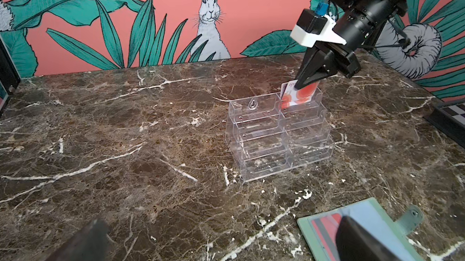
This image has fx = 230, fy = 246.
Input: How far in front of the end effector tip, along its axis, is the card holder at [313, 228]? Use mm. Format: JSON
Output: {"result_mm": 173}
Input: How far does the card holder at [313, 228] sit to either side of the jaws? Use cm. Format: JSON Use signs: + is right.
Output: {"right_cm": 14.8}
